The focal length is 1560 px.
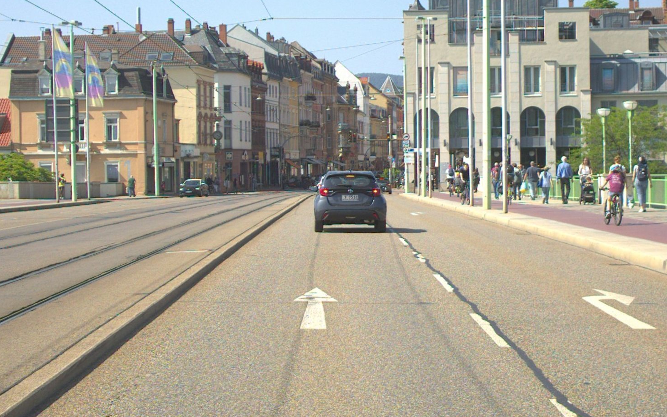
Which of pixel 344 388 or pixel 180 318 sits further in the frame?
pixel 180 318

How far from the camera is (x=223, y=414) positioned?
31.6 ft

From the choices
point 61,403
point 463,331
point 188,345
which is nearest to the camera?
point 61,403

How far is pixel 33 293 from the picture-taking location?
57.8 feet

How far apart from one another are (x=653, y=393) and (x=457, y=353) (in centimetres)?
241

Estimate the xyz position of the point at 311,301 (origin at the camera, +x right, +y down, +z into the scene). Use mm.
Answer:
(-244, 1033, 17463)

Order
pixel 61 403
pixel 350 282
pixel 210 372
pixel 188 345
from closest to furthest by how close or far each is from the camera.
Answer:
1. pixel 61 403
2. pixel 210 372
3. pixel 188 345
4. pixel 350 282

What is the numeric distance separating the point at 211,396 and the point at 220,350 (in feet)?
8.53

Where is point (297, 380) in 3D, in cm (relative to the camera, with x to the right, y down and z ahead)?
(-26, 122, 1115)

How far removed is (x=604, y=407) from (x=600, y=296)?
8456 millimetres

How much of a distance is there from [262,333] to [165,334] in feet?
2.89

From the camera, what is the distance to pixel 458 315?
1590 centimetres

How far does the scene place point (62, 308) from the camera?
51.6 ft

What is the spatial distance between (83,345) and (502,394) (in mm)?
3591

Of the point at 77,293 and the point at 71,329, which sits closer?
the point at 71,329

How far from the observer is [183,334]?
1400 centimetres

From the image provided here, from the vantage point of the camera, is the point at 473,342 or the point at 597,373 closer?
the point at 597,373

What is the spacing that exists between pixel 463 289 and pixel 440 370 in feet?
25.5

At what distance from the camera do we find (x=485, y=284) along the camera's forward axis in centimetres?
2024

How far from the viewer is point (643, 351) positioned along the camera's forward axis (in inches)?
507

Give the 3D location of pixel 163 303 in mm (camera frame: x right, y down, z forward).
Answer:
(-1748, 965, 16097)

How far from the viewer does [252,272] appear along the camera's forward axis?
22.1m

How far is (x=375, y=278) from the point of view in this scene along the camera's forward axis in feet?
69.6
